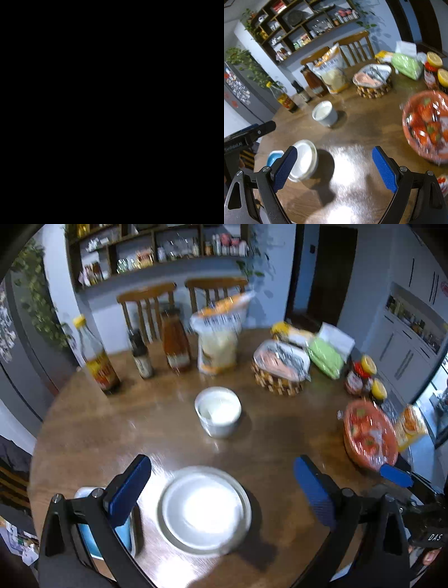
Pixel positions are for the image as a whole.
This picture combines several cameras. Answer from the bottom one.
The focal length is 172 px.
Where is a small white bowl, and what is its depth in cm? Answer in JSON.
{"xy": [218, 414], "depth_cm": 36.2}
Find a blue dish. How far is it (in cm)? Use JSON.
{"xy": [123, 535], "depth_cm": 19.9}
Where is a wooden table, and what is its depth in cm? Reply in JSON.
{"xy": [280, 442], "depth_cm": 34.3}
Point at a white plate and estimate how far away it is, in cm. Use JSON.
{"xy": [204, 509], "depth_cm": 25.8}
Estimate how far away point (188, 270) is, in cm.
97.5
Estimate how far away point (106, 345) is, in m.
1.236
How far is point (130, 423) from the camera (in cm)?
36.6
